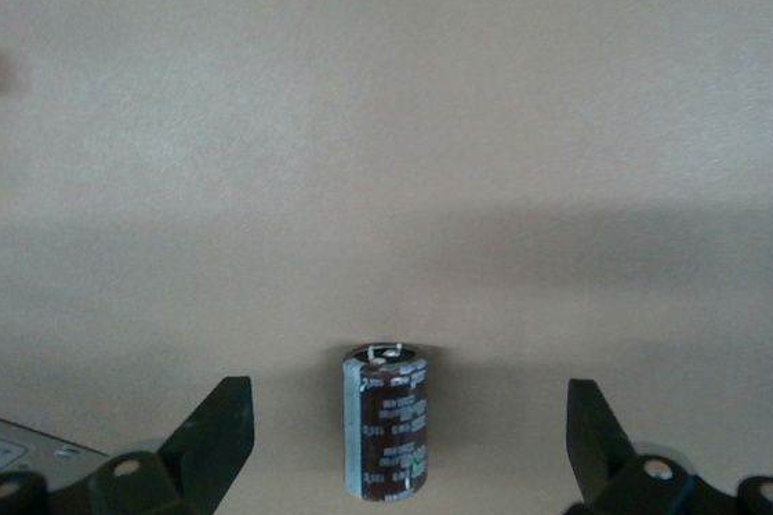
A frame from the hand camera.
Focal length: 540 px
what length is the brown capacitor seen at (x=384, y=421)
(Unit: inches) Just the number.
2.1
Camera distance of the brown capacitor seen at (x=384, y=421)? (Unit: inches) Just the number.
7.0
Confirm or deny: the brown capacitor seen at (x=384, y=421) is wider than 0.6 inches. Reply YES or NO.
YES
